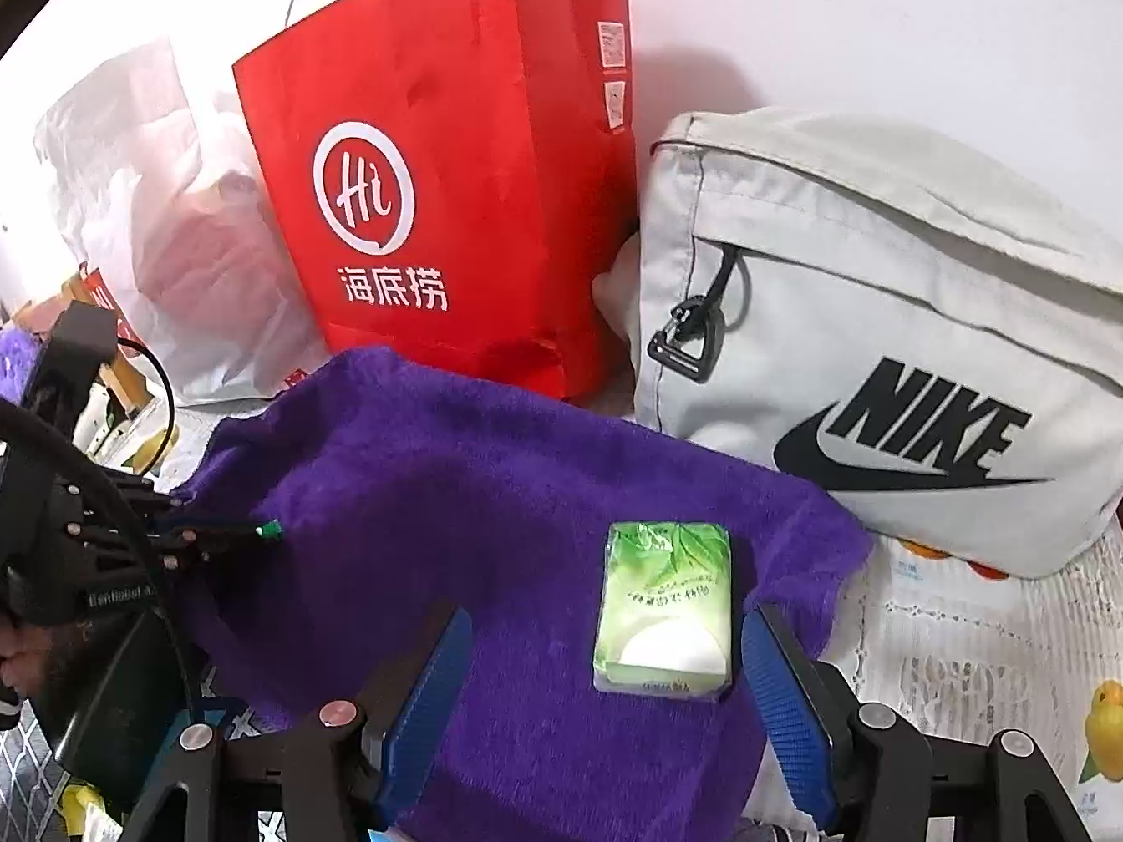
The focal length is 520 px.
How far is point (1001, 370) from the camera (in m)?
0.174
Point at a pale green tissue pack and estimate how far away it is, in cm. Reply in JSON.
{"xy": [663, 630], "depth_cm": 19.4}
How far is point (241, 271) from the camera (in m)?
0.300
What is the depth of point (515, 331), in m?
0.267
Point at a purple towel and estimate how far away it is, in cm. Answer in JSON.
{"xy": [413, 487], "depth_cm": 28.5}
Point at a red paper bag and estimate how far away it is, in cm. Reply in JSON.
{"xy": [440, 129], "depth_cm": 19.0}
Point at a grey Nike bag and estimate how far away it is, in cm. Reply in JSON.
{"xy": [872, 313], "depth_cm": 18.8}
